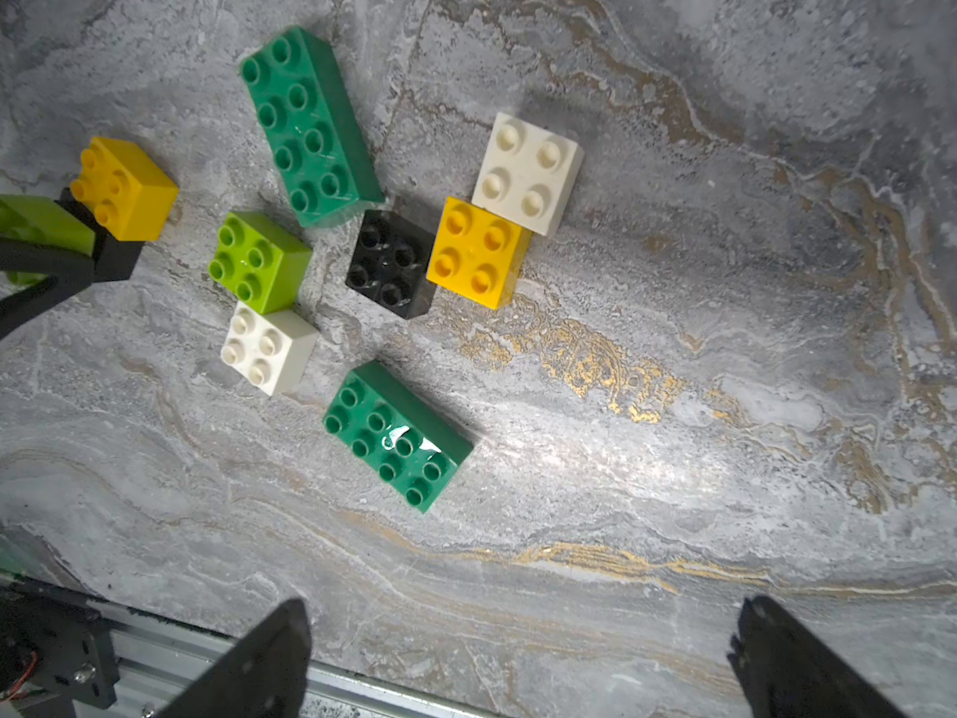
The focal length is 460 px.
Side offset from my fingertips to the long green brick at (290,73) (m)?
left by 0.097
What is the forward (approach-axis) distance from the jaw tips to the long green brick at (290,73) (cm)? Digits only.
14.7
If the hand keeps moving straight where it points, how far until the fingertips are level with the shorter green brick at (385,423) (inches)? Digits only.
4.2
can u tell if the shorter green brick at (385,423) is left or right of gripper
left
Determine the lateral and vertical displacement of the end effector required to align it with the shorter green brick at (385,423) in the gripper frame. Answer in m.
left by 0.066, down by 0.024
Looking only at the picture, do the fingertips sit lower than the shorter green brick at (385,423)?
yes
